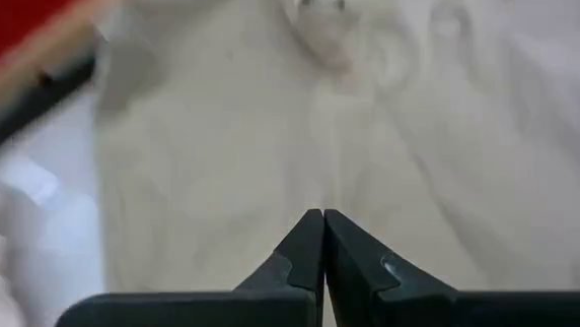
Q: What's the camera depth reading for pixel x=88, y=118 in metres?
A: 0.349 m
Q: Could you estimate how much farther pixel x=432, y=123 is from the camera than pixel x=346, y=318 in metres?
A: 0.202 m
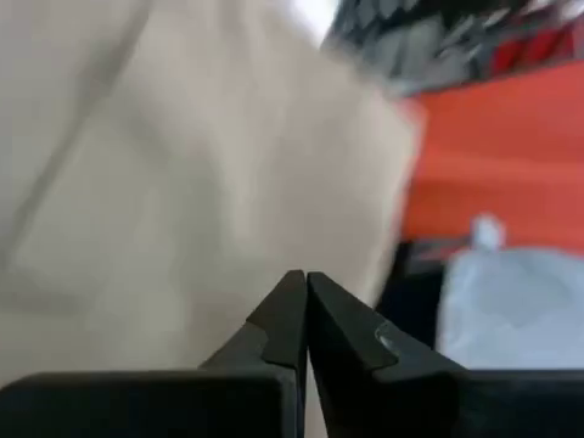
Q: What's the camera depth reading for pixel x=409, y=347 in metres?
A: 0.066 m
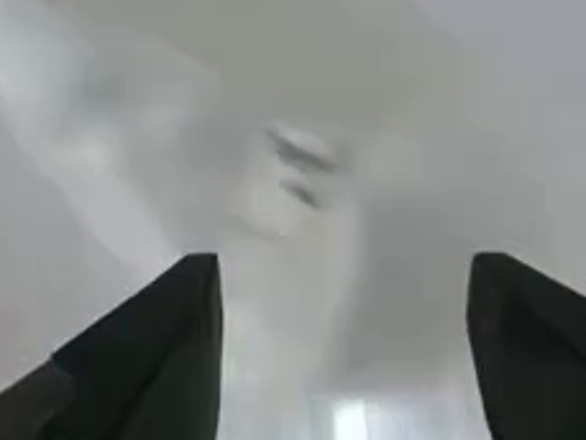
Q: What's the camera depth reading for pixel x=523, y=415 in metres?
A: 0.091 m
